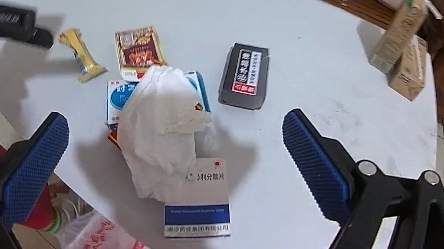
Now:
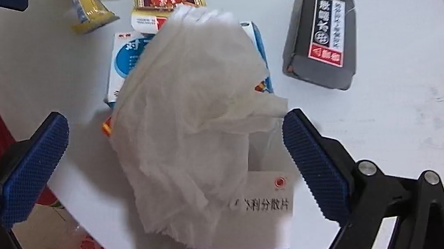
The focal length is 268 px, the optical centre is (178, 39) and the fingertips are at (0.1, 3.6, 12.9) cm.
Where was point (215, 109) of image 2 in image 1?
[174, 119]
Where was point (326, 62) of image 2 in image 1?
[244, 93]
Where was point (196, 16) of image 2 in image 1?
[160, 71]
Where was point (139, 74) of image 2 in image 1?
[132, 102]
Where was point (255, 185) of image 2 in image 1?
[201, 164]
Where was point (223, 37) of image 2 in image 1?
[175, 82]
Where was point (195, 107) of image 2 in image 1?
[163, 119]
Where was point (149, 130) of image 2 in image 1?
[140, 131]
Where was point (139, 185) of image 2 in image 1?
[134, 167]
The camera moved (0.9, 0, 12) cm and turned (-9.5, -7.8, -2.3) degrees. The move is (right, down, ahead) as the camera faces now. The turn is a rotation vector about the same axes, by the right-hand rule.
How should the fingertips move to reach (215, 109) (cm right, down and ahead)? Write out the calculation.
Same point in image 1: (174, 119)
Lens distortion: too large to triangulate
Depth ≈ 11.8 cm
Right of the camera = (x - centre x) * depth / focal length = (215 - 178) * 11.8 / 268 = 1.6 cm
Down from the camera = (y - centre y) * depth / focal length = (109 - 39) * 11.8 / 268 = 3.1 cm
From the fingertips = (right, down, depth) - fingertips = (1.6, 3.1, 11.8) - (0.1, 3.6, 12.9) = (1.5, -0.5, -1.1) cm
If I closed now, would that point be between the fingertips? yes
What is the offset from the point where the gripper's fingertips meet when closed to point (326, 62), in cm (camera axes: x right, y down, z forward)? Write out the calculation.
Same point in image 1: (244, 93)
Lens distortion: too large to triangulate
Depth ≈ 16.9 cm
Right of the camera ≈ 10.5 cm
Down from the camera ≈ 1.6 cm
From the fingertips = (right, down, depth) - fingertips = (10.5, 1.6, 16.9) - (0.1, 3.6, 12.9) = (10.4, -2.0, 4.0) cm
If I closed now, would that point be between the fingertips? no
